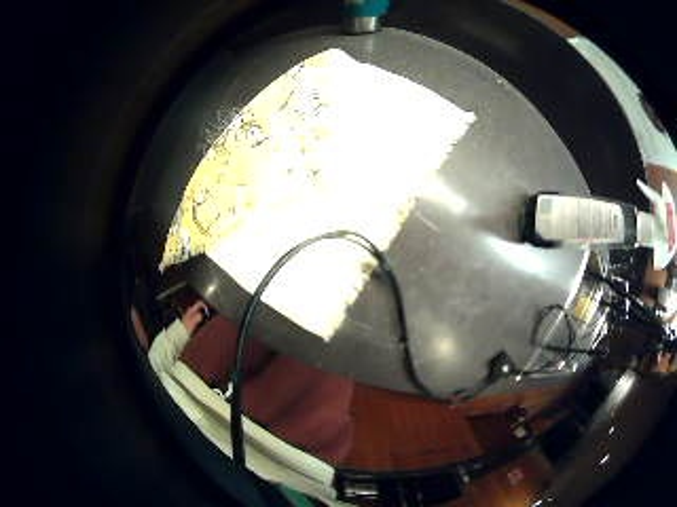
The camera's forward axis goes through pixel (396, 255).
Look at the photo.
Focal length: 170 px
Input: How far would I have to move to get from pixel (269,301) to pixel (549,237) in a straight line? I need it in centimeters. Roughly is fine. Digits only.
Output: 39
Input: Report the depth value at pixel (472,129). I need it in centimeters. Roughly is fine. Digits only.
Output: 20
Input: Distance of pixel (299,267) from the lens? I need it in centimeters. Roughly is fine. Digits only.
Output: 19
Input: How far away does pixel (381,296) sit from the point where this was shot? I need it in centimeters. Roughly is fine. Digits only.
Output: 21
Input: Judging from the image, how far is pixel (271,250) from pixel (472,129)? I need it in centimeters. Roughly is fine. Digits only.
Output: 32
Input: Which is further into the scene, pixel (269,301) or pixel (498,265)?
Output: pixel (498,265)
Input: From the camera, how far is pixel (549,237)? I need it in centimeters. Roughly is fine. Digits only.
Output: 18
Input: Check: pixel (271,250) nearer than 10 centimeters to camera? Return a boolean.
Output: false
